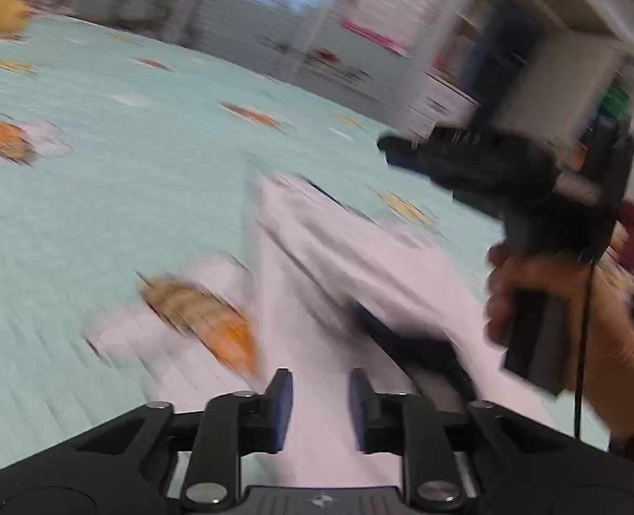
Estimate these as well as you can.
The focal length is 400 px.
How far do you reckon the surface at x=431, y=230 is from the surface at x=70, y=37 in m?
0.979m

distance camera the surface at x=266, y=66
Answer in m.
1.944m

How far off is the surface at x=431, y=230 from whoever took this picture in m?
0.599m

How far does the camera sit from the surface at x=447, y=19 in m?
1.861m

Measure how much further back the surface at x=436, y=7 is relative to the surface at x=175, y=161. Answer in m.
1.414m

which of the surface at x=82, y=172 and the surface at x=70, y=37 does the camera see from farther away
The surface at x=70, y=37

